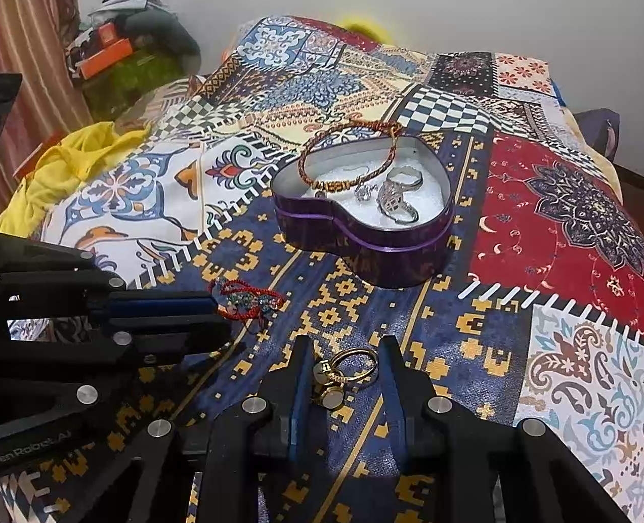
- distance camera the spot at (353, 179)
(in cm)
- approx. 18.1 cm
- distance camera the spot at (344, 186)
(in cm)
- approx. 17.5 cm
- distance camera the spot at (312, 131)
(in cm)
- approx. 26.8 cm
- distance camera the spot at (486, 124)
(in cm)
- approx. 25.0 cm
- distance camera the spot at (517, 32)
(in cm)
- approx. 83.8 cm
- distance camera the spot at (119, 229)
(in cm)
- approx. 17.6 cm
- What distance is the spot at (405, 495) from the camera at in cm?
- approx. 8.2 cm
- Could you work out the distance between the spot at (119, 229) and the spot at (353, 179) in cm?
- approx. 15.6 cm
